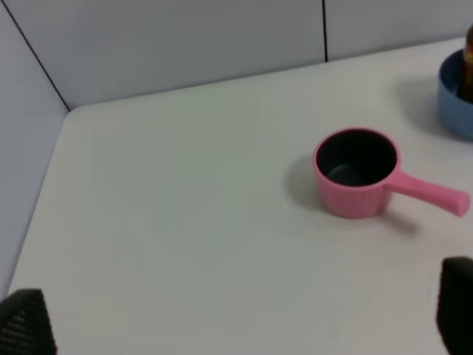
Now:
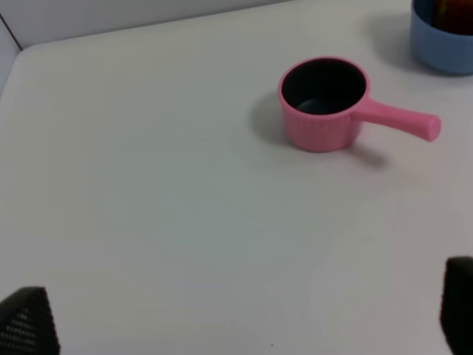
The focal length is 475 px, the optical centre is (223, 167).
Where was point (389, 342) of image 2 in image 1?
out of view
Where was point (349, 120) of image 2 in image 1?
[382, 191]
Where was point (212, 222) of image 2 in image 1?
[251, 288]
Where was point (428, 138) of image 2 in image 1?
[458, 213]
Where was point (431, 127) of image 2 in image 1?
[461, 203]
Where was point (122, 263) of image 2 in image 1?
[167, 327]
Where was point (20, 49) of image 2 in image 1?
[68, 110]
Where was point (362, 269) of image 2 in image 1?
[398, 340]
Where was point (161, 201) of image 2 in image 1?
[202, 265]
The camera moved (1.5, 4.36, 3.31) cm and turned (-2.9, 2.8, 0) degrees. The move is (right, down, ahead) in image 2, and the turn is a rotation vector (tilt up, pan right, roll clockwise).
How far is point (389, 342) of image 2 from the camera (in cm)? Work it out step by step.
Same point in image 1: out of view, so can't triangulate
Depth ≈ 35.9 cm
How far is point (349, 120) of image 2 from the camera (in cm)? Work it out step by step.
Same point in image 1: (382, 191)
Lens distortion: small
Corrected for the turn = (382, 191) rotated by (2.9, -2.8, 0) degrees = (356, 167)
Parallax in y = 167 − 120 = 47 px
Pixels from centre = 167 − 167 = 0 px
Depth = (focal length × move down − pixels from centre × move ahead) ÷ parallax = (475 × 4.36 − 0 × 3.31) ÷ 47 = (2071 − 0) ÷ 47 = 2071 ÷ 47 = 44.1 cm
